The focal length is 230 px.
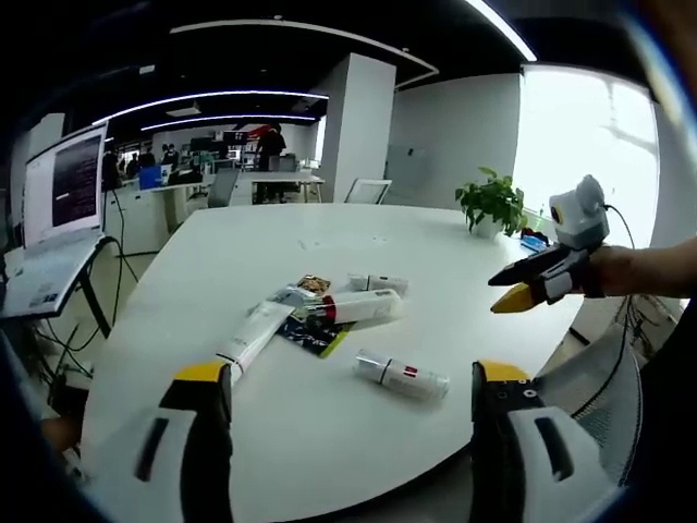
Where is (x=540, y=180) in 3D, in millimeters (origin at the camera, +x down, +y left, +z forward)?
(-861, -2007, 1721)

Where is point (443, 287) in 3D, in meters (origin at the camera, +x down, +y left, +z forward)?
(0.061, -0.214, 0.509)

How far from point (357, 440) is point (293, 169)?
3.966 m

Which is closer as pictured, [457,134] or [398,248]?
[398,248]

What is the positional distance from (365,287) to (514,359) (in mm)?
321

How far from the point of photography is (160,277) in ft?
1.300

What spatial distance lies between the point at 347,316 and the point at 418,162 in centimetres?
336.8

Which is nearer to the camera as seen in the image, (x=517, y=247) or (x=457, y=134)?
(x=517, y=247)

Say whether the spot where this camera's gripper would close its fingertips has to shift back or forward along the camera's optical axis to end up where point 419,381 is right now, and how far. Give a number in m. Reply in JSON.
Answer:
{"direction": "forward", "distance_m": 0.113}

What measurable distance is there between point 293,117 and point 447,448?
22.642ft

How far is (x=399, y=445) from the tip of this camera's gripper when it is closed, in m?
0.165

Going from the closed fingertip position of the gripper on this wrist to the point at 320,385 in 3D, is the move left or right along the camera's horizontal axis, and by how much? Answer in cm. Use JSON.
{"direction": "left", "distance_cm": 3.7}

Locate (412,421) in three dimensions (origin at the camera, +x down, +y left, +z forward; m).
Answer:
(0.184, -0.069, 0.212)

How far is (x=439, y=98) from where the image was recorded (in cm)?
264.6

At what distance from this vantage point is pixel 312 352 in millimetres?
300

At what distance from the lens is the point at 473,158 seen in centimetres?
241.6

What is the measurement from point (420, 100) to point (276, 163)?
2626mm

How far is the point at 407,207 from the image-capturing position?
137.0cm

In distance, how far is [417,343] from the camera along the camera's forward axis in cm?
33.5

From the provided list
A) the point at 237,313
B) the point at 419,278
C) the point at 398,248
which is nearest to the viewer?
the point at 237,313

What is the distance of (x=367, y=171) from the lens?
9.848 ft

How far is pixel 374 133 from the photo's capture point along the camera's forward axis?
276.8 cm

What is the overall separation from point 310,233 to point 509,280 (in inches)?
23.93

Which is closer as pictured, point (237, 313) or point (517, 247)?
point (237, 313)

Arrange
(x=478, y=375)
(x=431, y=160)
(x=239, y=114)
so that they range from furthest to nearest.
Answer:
(x=239, y=114) → (x=431, y=160) → (x=478, y=375)

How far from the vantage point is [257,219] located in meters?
0.840

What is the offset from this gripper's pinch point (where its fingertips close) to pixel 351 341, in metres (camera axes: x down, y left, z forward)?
(0.070, 0.000, 0.206)
